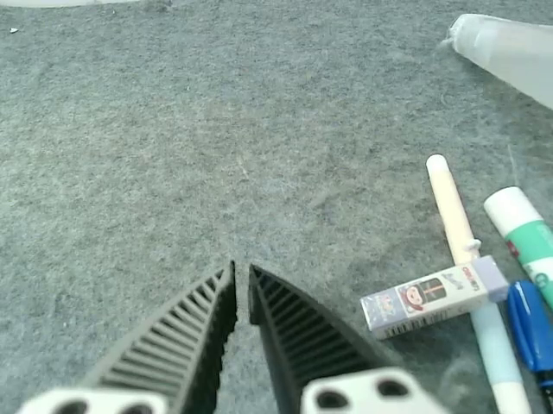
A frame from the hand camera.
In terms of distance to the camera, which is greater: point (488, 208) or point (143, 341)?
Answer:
point (488, 208)
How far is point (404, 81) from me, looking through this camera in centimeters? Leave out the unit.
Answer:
25.6
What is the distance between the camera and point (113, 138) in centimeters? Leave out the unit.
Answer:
25.8
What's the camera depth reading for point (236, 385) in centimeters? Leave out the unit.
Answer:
17.1
